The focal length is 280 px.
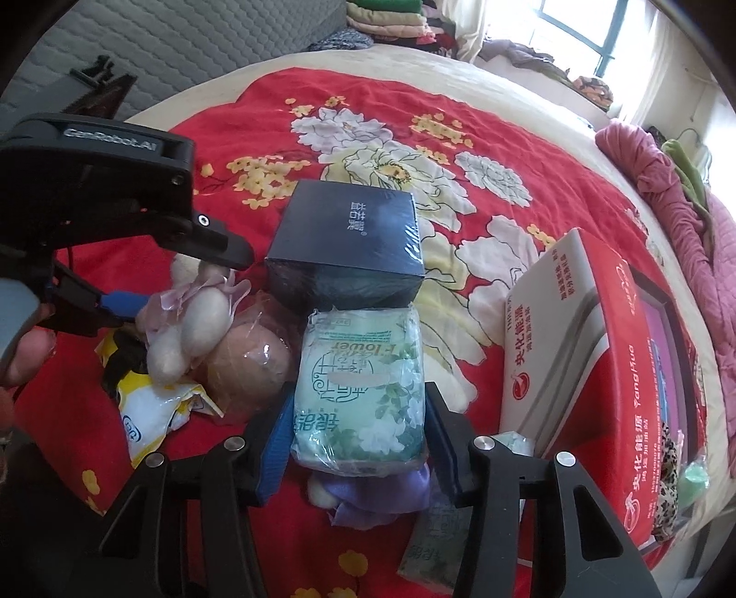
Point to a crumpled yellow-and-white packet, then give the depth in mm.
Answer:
(152, 413), 104 mm

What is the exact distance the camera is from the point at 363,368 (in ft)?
0.37

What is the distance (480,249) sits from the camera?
22.1 cm

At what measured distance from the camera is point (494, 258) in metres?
0.22

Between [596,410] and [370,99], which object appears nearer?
[596,410]

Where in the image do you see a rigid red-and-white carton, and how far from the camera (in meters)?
(598, 367), 0.090 meters

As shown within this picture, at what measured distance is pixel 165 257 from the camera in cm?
17.7

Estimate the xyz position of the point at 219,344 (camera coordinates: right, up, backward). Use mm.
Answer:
(-65, -13, -118)

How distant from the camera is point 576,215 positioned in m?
0.30

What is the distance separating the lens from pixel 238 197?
219 millimetres

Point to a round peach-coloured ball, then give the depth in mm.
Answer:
(250, 363), 121 mm

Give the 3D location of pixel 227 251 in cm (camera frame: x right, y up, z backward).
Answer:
(-6.3, 3.0, -12.1)

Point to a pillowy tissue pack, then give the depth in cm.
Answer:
[363, 382], 10.9 cm

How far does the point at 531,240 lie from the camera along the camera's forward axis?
0.772 feet

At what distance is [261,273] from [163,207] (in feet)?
0.37

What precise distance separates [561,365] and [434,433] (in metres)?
0.08

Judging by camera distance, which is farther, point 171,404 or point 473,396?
point 473,396

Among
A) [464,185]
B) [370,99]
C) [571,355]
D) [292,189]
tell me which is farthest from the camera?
[370,99]

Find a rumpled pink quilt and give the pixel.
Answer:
(675, 230)

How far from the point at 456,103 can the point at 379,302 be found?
1.676ft

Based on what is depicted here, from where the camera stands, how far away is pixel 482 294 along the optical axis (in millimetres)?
196

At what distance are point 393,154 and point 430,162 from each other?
4.4 cm
